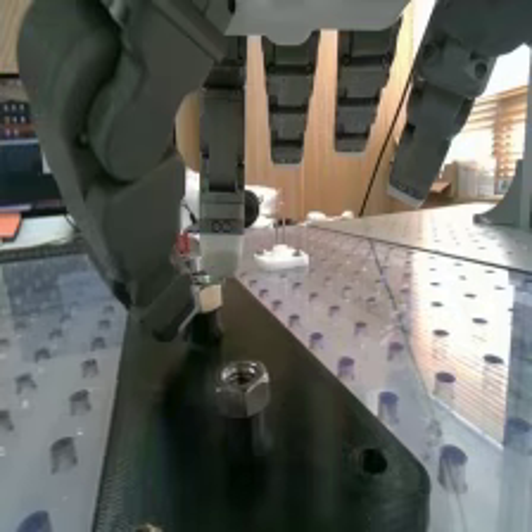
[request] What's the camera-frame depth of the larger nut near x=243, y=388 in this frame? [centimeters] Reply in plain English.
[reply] Maybe 7.5 cm.
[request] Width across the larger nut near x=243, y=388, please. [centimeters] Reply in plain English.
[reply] 1.2 cm wide.
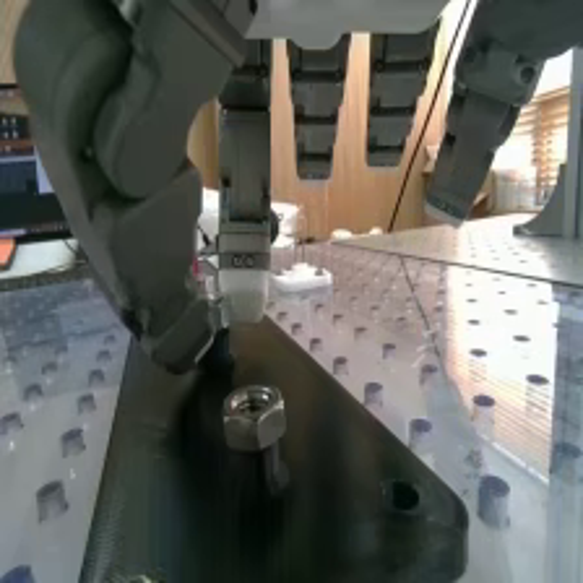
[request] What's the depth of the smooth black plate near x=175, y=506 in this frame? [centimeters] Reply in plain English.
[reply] Maybe 7.3 cm.
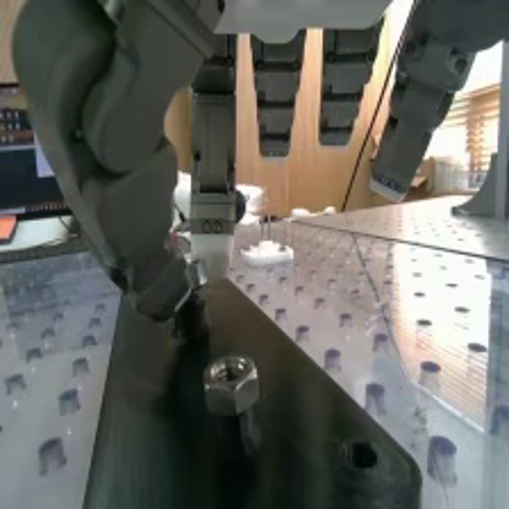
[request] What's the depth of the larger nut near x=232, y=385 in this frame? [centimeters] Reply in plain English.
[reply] Maybe 7.1 cm.
